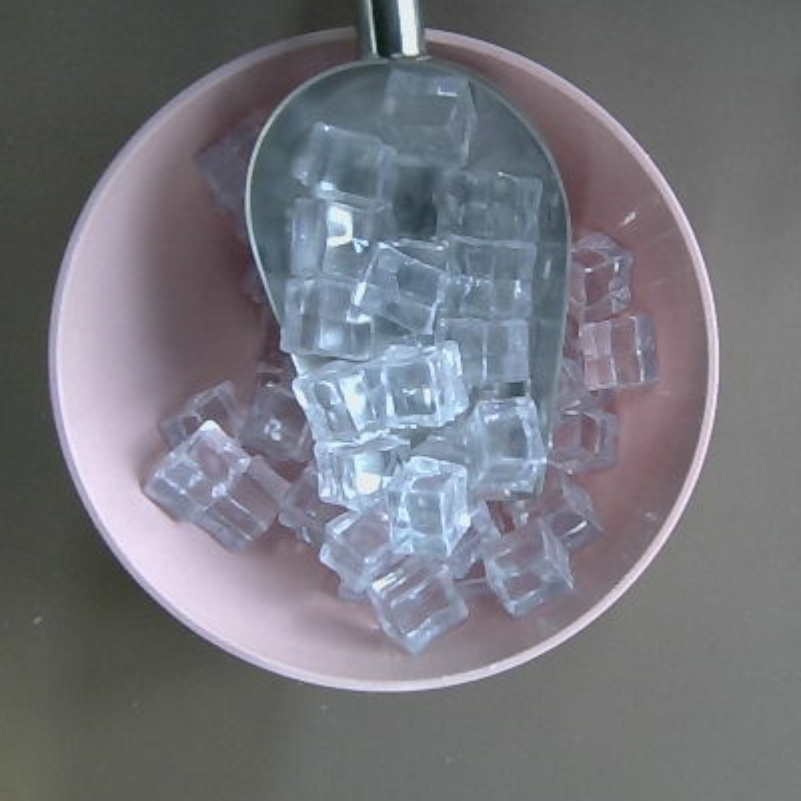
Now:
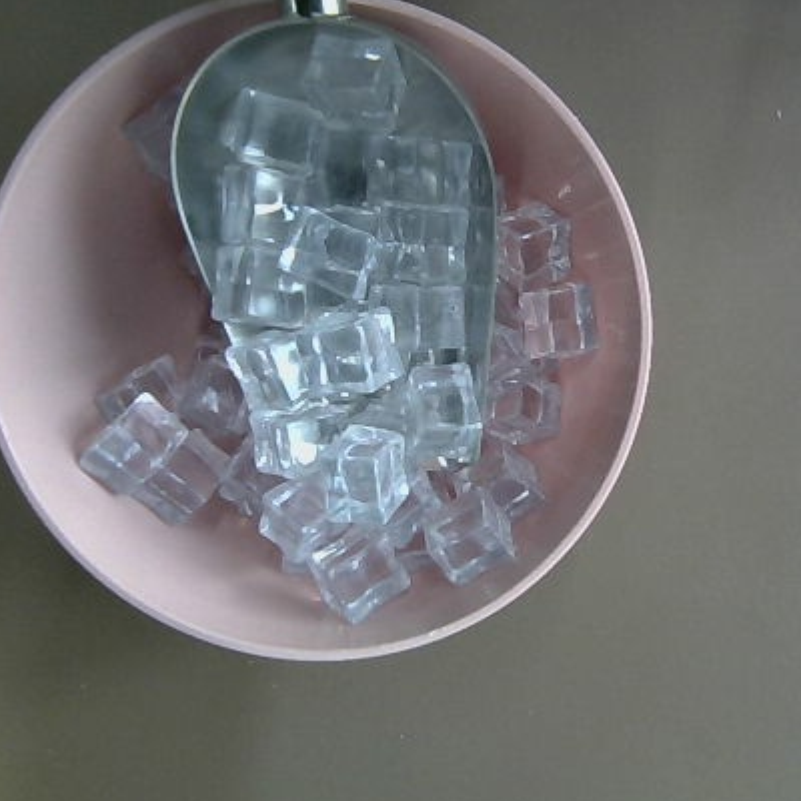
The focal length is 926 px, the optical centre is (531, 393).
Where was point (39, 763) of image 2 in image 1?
[90, 781]
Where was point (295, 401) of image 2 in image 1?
[361, 433]
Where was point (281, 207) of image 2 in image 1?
[351, 240]
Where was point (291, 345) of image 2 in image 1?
[358, 377]
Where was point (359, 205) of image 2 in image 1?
[427, 239]
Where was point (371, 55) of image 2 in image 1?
[444, 91]
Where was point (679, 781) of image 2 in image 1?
out of view
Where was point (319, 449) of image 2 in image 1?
[383, 481]
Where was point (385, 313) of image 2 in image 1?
[452, 347]
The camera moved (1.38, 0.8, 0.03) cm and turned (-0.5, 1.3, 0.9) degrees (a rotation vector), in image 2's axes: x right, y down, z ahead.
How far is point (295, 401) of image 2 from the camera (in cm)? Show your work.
In image 1: (361, 433)
Lens distortion: small
Corrected for the turn = (361, 433) rotated by (0.5, -1.3, -0.9) degrees = (340, 428)
Disparity in x = 340 - 295 = 45 px
Pixels from centre = 340 - 531 = -191 px
Depth = (focal length · move right - pixels from centre · move ahead) / disparity = (926 · 1.38 - (-191) · 0.03) / 45 = (1277.88 - (-5.73)) / 45 = 1283.61 / 45 = 28.5 cm
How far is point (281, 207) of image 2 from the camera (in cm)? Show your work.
In image 1: (351, 240)
Lens distortion: small
Corrected for the turn = (351, 240) rotated by (0.5, -1.3, -0.9) degrees = (326, 234)
Disparity in x = 326 - 281 = 45 px
Pixels from centre = 326 - 531 = -205 px
Depth = (focal length · move right - pixels from centre · move ahead) / disparity = (926 · 1.38 - (-205) · 0.03) / 45 = (1277.88 - (-6.15)) / 45 = 1284.03 / 45 = 28.5 cm
